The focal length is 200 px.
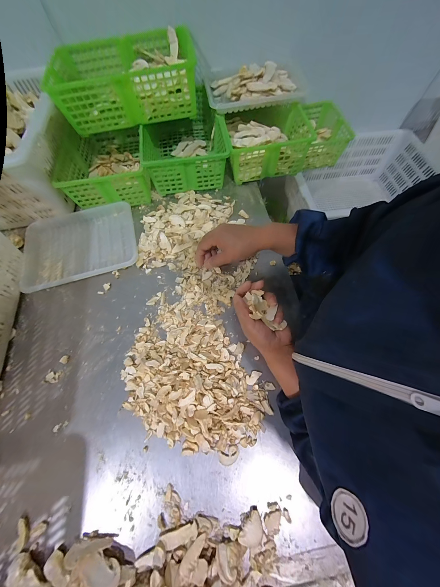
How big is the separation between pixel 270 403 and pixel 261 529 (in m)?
0.165

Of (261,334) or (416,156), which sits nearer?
(261,334)

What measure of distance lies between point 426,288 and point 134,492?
467 mm

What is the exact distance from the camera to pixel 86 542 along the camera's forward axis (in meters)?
0.296

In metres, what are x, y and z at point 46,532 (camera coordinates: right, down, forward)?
(-0.263, 0.362, 0.310)

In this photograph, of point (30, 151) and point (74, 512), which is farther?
point (30, 151)

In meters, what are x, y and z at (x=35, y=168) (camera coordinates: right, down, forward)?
(-0.402, -0.272, 0.445)

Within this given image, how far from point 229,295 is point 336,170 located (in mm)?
952

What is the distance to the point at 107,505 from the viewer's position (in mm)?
317

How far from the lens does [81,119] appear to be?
0.502m

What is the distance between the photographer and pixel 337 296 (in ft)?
0.808

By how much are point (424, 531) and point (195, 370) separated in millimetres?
299

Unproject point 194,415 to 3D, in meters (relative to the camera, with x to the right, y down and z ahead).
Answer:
(-0.044, 0.207, 0.348)

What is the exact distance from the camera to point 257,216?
53.8 centimetres

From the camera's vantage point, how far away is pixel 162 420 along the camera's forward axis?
0.352 metres

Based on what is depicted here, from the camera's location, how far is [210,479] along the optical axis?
12.86 inches

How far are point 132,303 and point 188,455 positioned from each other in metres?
0.307

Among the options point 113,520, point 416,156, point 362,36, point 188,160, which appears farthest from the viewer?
point 416,156

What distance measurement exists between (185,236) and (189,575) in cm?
55.7

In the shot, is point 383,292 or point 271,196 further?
point 271,196

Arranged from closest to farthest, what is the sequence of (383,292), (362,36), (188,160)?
1. (383,292)
2. (188,160)
3. (362,36)

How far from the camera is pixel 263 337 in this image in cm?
34.4

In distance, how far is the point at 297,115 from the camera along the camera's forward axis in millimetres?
551
